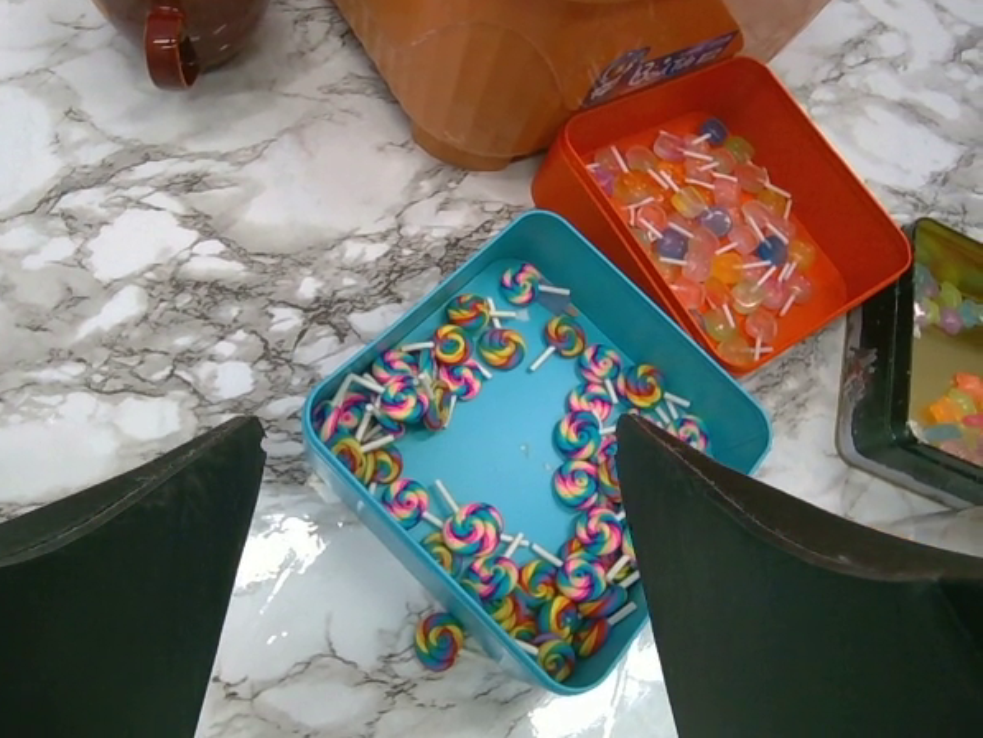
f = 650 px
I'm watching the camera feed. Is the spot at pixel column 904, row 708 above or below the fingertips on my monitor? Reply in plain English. In the picture, the spot at pixel column 904, row 708 is below the fingertips.
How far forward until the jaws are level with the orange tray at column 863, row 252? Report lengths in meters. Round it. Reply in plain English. The orange tray at column 863, row 252 lies ahead of the gripper tips, along the gripper axis, by 0.25 m.
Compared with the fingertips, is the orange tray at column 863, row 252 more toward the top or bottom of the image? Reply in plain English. The orange tray at column 863, row 252 is closer to the top edge than the fingertips.
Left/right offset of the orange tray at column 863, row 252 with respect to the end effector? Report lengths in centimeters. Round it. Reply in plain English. Measured left/right from the fingertips, the orange tray at column 863, row 252 sits 29 cm to the right.
